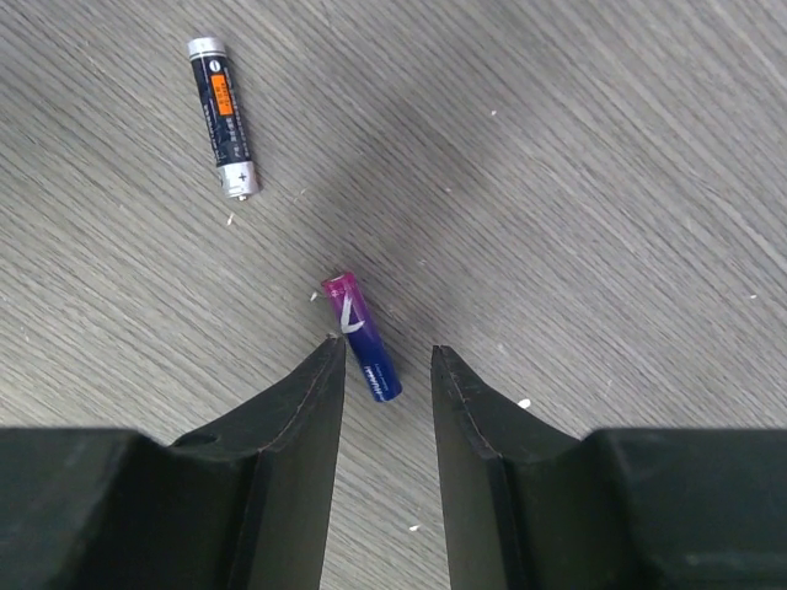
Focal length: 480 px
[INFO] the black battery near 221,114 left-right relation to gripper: Left.
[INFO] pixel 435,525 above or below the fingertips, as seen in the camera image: Below.
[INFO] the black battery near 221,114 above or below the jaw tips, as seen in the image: Above.
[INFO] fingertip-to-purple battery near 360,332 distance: 1.0 cm.
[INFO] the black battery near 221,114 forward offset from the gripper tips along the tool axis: 3.9 cm.
